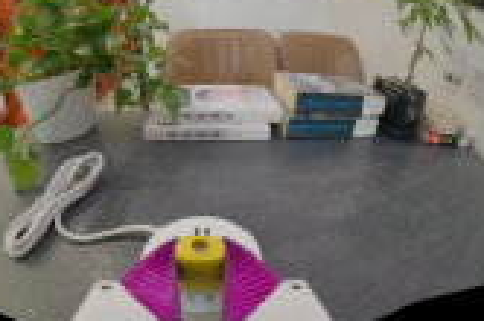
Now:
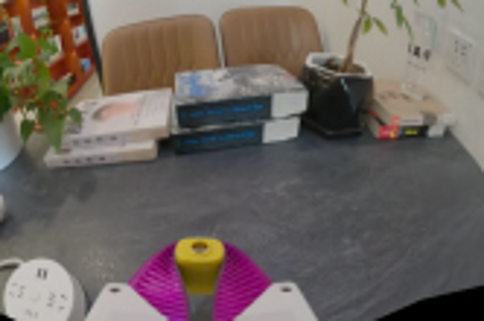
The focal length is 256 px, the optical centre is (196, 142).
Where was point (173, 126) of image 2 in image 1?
[290, 112]
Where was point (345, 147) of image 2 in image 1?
[407, 146]
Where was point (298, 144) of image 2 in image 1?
[376, 140]
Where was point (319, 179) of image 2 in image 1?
[399, 164]
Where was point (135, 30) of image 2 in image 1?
[203, 35]
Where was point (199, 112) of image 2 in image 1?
[313, 102]
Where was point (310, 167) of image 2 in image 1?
[391, 156]
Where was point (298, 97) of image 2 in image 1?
[380, 102]
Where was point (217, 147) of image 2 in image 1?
[319, 135]
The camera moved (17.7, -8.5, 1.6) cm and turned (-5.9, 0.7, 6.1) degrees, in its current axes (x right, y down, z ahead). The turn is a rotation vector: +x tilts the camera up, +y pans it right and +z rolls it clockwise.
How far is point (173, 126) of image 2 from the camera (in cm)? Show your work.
Same point in image 1: (290, 112)
Lens distortion: too large to triangulate
Depth by eye ≈ 38.7 cm
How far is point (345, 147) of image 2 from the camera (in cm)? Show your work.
Same point in image 1: (407, 146)
Lens distortion: too large to triangulate
Depth by eye ≈ 36.6 cm
